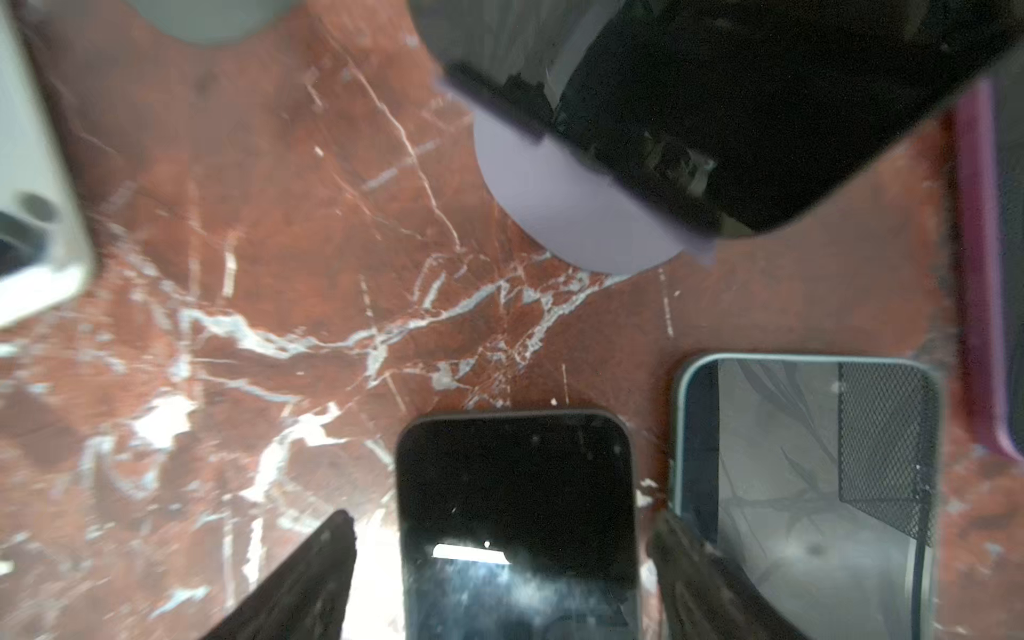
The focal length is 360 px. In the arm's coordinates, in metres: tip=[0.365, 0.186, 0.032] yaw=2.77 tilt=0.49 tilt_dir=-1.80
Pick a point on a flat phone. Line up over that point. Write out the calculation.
Flat phone: pixel (514, 471)
Spot straight below the gripper: (506, 505)
Offset right in the image: about 0.003 m
Offset up in the image: about 0.010 m
Image right, in the arm's axes = (cos(yaw), sin(yaw)) = (cos(2.77), sin(2.77)) = (-0.932, 0.363)
Image up, in the arm's axes = (-sin(yaw), cos(yaw)) = (-0.363, -0.932)
Move = offset right * image right + offset up * image up = 0.003 * (-0.932, 0.363) + 0.010 * (-0.363, -0.932) = (-0.006, -0.008) m
Goal = tip + move = (0.365, 0.186) + (-0.006, -0.008) = (0.359, 0.178) m
Distance to move = sqrt((-0.006)^2 + (-0.008)^2) = 0.010 m
Lined up before the move (within 0.02 m)? 0.010 < 0.02, so yes
